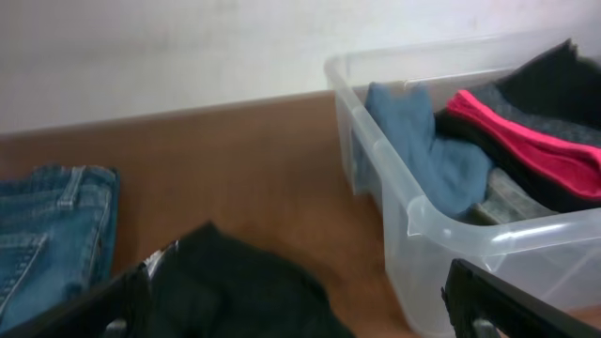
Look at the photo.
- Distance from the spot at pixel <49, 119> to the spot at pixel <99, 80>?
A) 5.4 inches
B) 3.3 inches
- A
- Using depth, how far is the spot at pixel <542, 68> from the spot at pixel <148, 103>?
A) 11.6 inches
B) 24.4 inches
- B
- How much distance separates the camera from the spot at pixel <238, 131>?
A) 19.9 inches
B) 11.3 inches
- A
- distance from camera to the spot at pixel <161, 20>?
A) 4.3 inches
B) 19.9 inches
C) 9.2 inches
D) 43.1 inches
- B
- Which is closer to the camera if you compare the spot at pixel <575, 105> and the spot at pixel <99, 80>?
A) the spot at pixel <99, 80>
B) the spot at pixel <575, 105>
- B
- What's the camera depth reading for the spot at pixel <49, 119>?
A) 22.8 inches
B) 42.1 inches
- A
